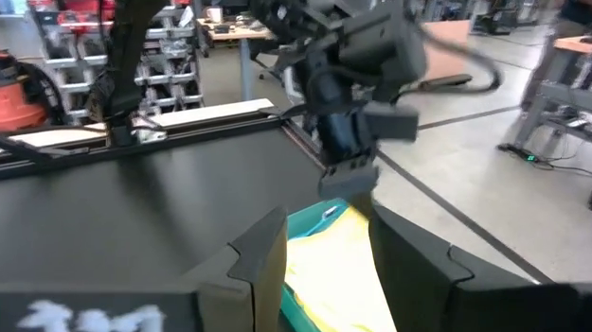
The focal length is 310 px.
Along the camera's viewing axis, the spot at pixel (112, 115) is 58.5 cm out.
The camera's distance to the spot at pixel (535, 217) comes out to 174.4 cm.
For the spot at pixel (346, 127) versus the spot at pixel (192, 38), closer to the camera is the spot at pixel (346, 127).
Between the spot at pixel (107, 218) and the spot at pixel (546, 308), the one lying at greater depth is the spot at pixel (107, 218).
Measured in 3D, the distance from the spot at pixel (546, 308) to the spot at pixel (192, 38) is 217.8 cm.
